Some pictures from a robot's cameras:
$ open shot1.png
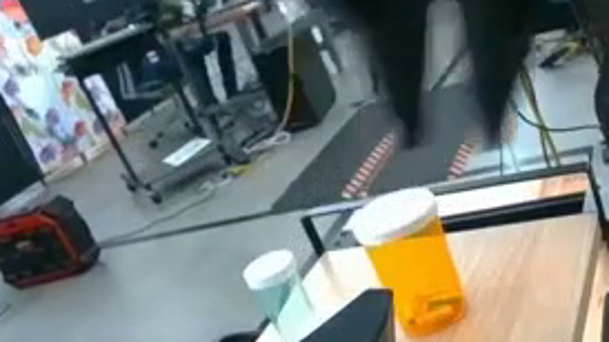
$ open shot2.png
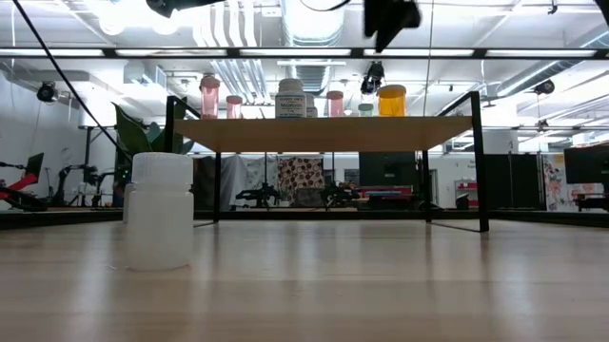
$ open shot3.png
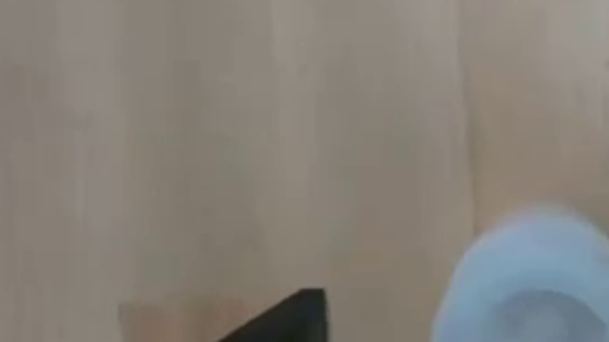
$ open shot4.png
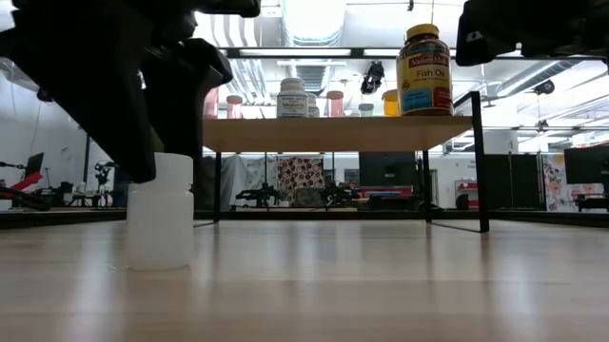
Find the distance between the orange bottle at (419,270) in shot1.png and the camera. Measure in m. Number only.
0.36
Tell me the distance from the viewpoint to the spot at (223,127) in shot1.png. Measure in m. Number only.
4.56
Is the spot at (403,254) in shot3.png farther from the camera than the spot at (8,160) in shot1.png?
No.
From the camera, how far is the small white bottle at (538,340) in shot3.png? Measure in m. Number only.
0.08
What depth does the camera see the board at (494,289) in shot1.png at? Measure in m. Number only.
0.38
